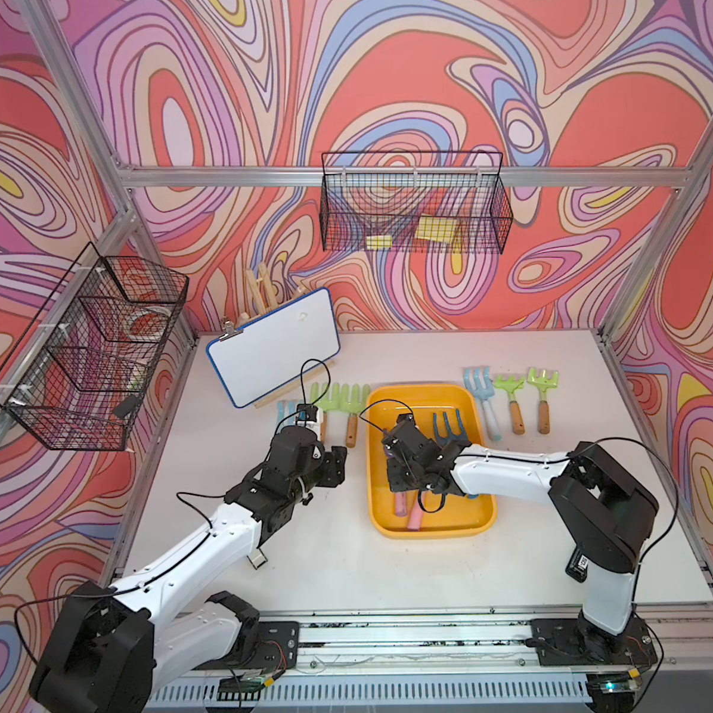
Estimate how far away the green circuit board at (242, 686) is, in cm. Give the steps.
Physical span ≈ 8.7 cm
Edge pixels: (217, 691), (266, 681)
Span in pixels = √((266 − 217)² + (691 − 681)²) = 50 px
Focal length ≈ 440 px
Distance from the camera = focal length × physical span ÷ span in pixels = 440 × 8.7 ÷ 50 = 76.6 cm
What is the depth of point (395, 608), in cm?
80.5
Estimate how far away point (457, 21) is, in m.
0.744
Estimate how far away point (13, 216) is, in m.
0.667
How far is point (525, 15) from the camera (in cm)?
73.5
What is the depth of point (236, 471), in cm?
65.2
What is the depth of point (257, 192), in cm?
96.2
